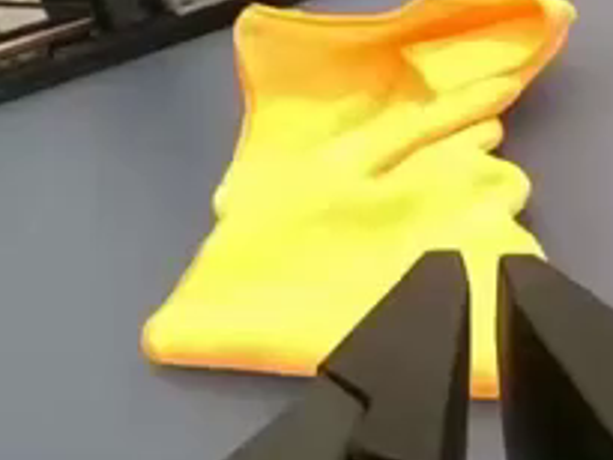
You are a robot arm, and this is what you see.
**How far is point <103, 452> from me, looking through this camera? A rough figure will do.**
0.37 m

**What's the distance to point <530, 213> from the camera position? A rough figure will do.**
0.42 m

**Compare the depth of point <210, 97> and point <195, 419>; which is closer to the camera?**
point <195, 419>

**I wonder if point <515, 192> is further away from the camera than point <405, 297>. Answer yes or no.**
yes

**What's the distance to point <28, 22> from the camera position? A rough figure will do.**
0.79 m

